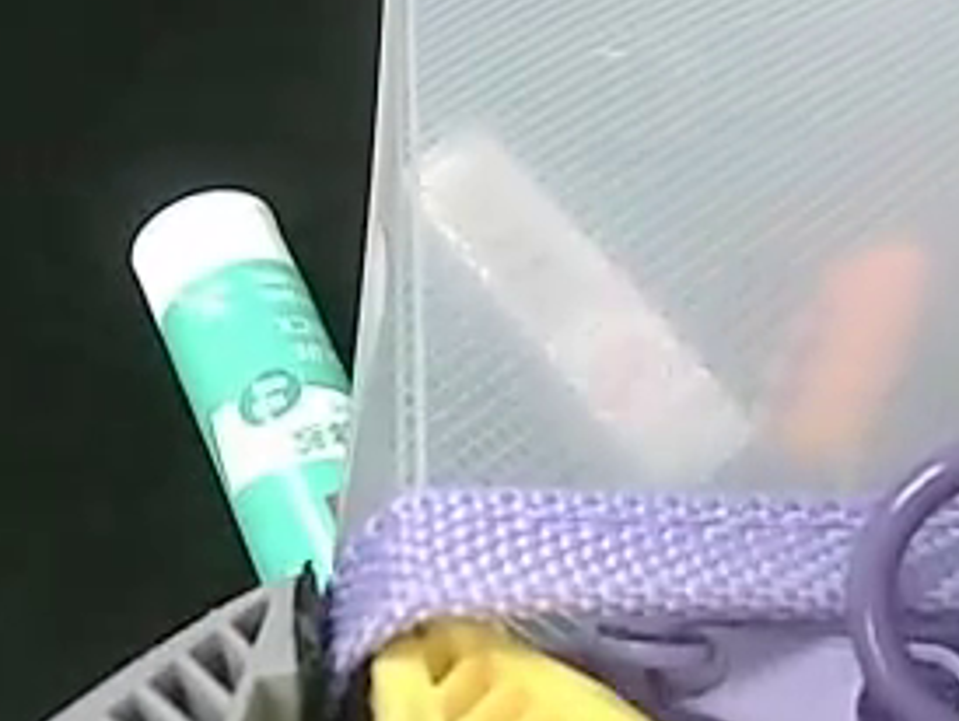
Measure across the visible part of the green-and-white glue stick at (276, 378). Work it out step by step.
Physical size ≈ 1.9 cm
Opposite edges: (194, 412), (336, 355)
Size in the image = √((336 - 194)² + (412 - 355)²) = 153 px
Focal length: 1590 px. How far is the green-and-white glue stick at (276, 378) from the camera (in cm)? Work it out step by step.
Distance = focal length × physical size / size in the image = 1590 × 1.9 / 153 = 19.7 cm
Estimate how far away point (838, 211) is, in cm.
22.6
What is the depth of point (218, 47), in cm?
25.1
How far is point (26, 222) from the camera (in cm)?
23.1
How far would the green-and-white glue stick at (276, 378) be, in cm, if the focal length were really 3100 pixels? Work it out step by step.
Distance = focal length × physical size / size in the image = 3100 × 1.9 / 153 = 38.5 cm
